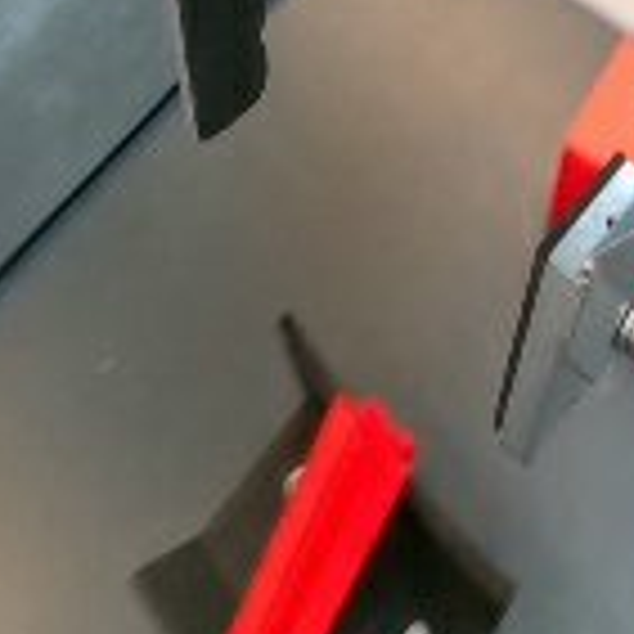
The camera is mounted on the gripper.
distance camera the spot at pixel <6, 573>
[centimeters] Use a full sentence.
The spot at pixel <6, 573> lies at roughly 34.5 cm from the camera.
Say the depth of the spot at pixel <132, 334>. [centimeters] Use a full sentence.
The spot at pixel <132, 334> has a depth from the camera of 37.7 cm.
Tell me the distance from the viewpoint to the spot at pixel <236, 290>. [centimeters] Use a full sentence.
The distance between the lens and the spot at pixel <236, 290> is 37.6 cm.
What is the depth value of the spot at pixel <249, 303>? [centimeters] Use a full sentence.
The spot at pixel <249, 303> appears at a camera distance of 37.2 cm.
